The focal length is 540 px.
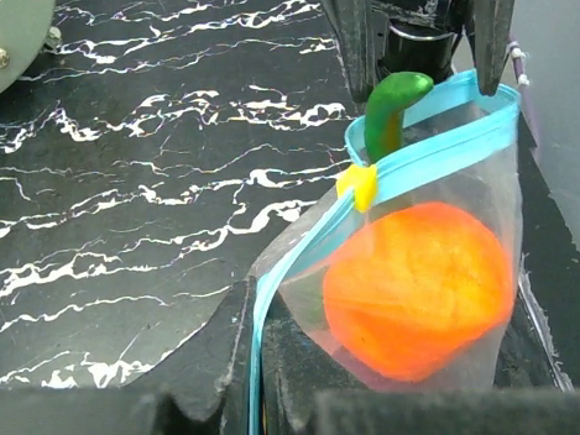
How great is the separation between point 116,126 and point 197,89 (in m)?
0.089

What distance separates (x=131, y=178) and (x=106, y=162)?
0.110 feet

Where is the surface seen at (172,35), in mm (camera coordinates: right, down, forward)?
(-130, -201, 589)

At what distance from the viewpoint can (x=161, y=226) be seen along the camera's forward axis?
0.455 meters

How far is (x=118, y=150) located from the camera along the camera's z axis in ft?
1.655

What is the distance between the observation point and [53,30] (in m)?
0.573

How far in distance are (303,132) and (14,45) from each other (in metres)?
0.297

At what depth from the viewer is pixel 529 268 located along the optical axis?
1.365 feet

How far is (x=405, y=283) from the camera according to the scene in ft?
0.571

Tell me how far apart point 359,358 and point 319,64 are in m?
0.433

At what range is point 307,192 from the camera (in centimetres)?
46.7

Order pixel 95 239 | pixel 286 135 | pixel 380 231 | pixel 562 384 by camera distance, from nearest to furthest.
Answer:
1. pixel 380 231
2. pixel 562 384
3. pixel 95 239
4. pixel 286 135

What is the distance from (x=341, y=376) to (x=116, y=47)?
57.6cm

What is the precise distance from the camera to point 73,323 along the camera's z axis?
1.345 ft

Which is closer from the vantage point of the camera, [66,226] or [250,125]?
[66,226]

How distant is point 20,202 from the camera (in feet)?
1.565

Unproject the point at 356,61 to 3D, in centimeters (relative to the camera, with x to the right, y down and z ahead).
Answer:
(2.2, -5.3, 18.4)

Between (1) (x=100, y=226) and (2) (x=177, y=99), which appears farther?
(2) (x=177, y=99)

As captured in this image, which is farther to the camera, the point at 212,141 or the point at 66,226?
the point at 212,141

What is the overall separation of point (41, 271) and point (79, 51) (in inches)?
10.74

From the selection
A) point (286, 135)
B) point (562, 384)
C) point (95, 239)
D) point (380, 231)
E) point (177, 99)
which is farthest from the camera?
point (177, 99)

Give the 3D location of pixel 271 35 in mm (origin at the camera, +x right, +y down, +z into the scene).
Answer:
(-20, -196, 580)

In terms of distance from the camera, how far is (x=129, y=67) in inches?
22.28
